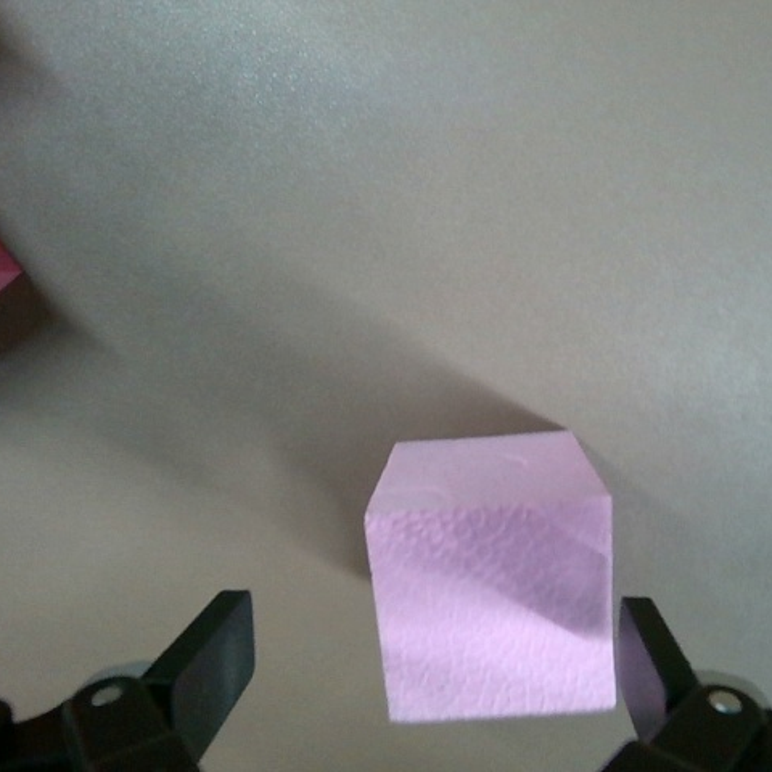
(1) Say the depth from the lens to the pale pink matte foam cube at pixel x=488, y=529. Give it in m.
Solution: Roughly 0.150 m.
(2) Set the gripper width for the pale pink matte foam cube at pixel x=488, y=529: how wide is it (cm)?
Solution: I'd put it at 5.8 cm.
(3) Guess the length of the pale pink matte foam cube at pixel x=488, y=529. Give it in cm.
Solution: 8.2 cm, roughly.
